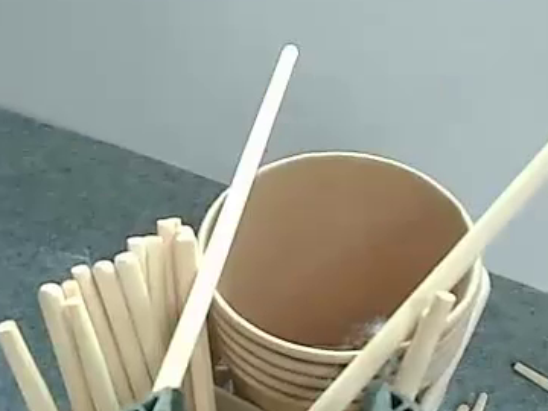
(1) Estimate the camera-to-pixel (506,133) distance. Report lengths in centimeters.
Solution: Approximately 39.9cm
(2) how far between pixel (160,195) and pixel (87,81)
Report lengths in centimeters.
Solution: Approximately 10.9cm
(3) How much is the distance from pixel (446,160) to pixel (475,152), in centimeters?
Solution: Approximately 1.8cm
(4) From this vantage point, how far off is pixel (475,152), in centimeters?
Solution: Approximately 41.4cm
